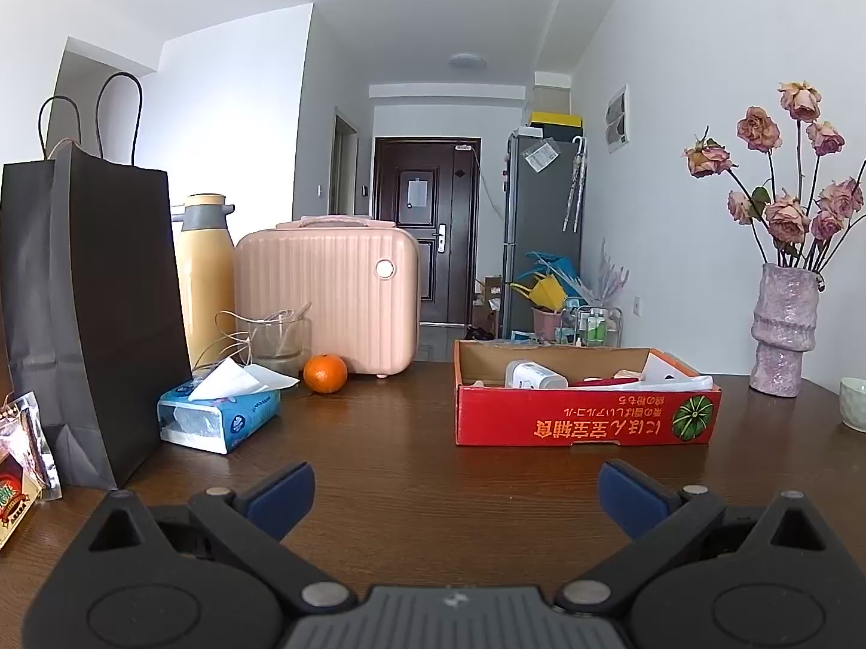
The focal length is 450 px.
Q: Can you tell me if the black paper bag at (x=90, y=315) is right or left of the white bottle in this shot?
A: left
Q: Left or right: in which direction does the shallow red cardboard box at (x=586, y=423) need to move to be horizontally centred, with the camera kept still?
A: left
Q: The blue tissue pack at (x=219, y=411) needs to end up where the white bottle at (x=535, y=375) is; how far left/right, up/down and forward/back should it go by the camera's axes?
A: right by 0.342 m, up by 0.033 m, forward by 0.132 m
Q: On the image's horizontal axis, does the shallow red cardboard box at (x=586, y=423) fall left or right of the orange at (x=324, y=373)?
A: right
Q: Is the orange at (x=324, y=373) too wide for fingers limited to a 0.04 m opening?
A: yes
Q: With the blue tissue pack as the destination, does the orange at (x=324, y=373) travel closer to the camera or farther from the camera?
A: closer
